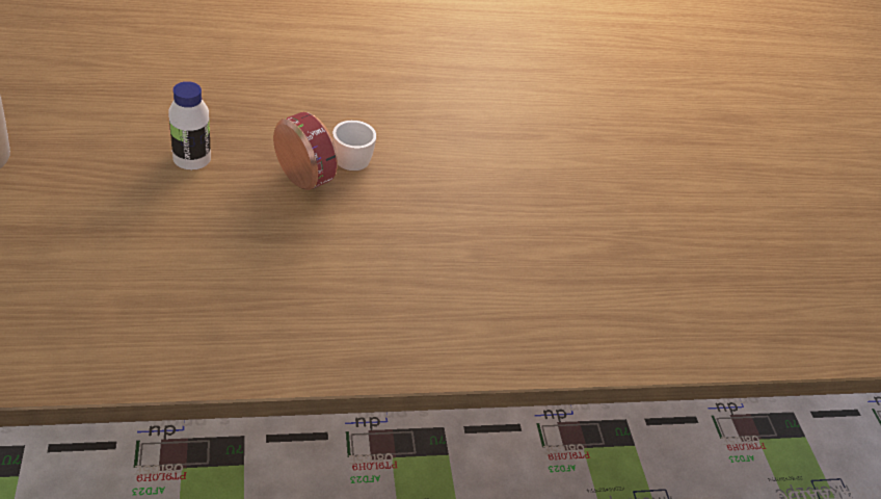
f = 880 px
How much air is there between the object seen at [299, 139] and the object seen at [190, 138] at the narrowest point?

7.2 cm

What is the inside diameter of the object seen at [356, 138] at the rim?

4.5 cm

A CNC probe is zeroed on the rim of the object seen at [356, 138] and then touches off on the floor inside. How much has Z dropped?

3.7 cm

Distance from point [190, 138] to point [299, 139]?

12.7 cm

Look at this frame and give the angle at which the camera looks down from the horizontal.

45 degrees

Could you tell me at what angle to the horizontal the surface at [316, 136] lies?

29 degrees

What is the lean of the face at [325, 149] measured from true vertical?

38 degrees

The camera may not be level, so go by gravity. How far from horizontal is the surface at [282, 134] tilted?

90 degrees

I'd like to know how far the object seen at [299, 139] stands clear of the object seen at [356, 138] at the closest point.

2.7 cm

